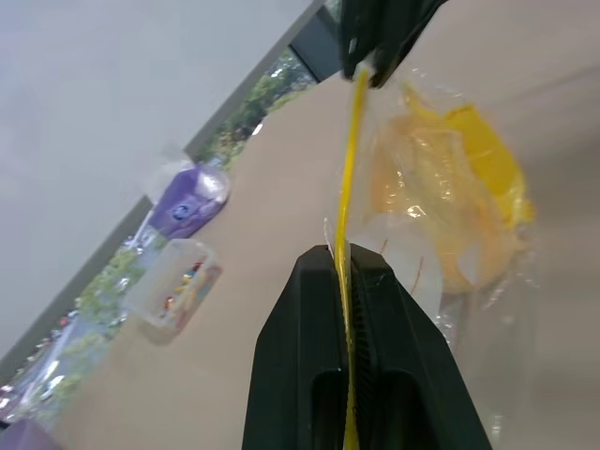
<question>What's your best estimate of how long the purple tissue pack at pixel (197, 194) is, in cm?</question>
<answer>The overall length of the purple tissue pack at pixel (197, 194) works out to 14 centimeters.</answer>
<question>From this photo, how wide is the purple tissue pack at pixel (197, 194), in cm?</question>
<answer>To grasp the purple tissue pack at pixel (197, 194), the gripper must open about 8 centimeters.</answer>
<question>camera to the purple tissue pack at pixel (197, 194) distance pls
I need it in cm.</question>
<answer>The purple tissue pack at pixel (197, 194) sits 57 centimeters from the camera.</answer>
